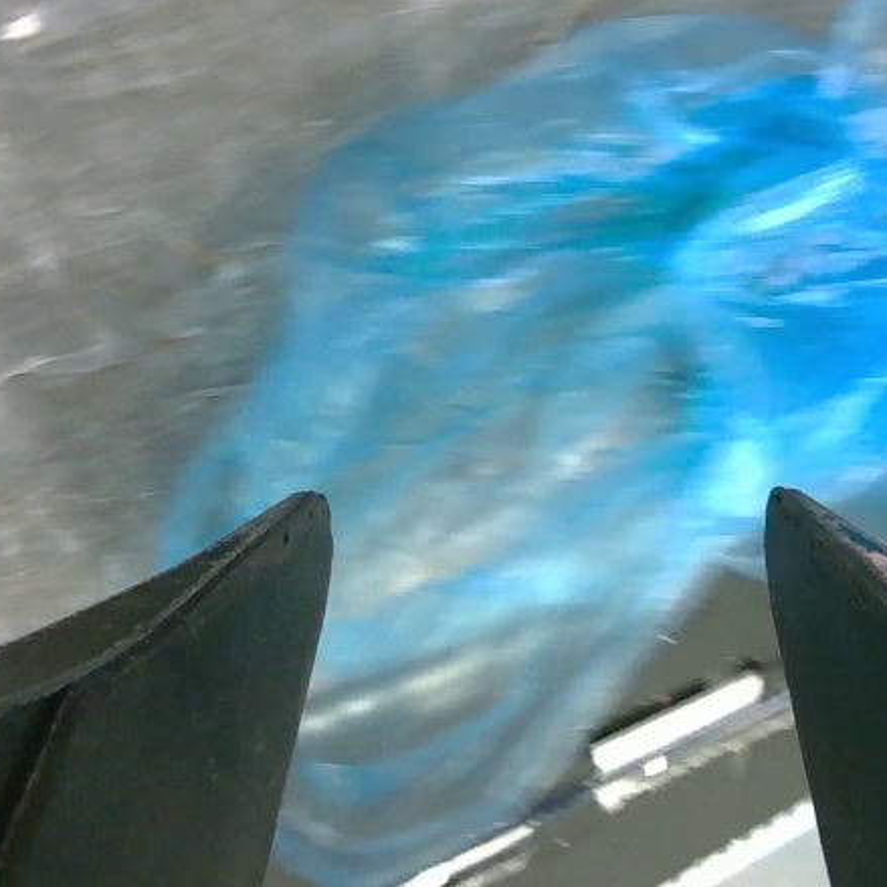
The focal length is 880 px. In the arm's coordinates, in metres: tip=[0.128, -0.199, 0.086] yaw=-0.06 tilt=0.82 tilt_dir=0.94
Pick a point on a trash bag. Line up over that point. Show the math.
Trash bag: at (550, 346)
Spot straight below the gripper: (381, 419)
Gap right in the image ≈ 0.047 m
Gap up in the image ≈ 0.015 m
Image right, in the arm's axes = (cos(yaw), sin(yaw)) = (cos(-0.06), sin(-0.06)) = (0.998, -0.060)
Image up, in the arm's axes = (-sin(yaw), cos(yaw)) = (0.060, 0.998)
Move = gap right × image right + gap up × image up = 0.047 × (0.998, -0.060) + 0.015 × (0.060, 0.998) = (0.048, 0.012) m
Target = tip + move = (0.128, -0.199) + (0.048, 0.012) = (0.176, -0.187) m
Distance to move = √(0.048² + 0.012²) = 0.049 m
Lined up before moving (within 0.02 m)? 0.049 ≥ 0.02, so no
